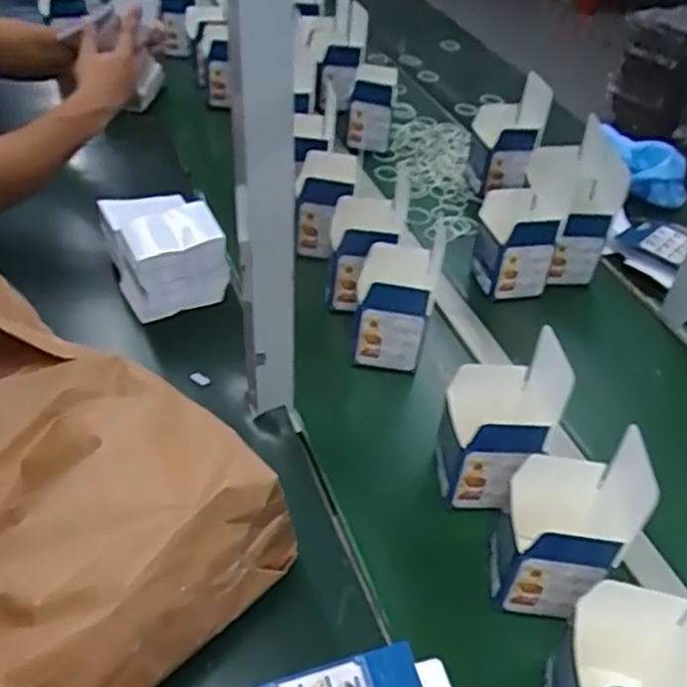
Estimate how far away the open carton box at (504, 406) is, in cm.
70.0
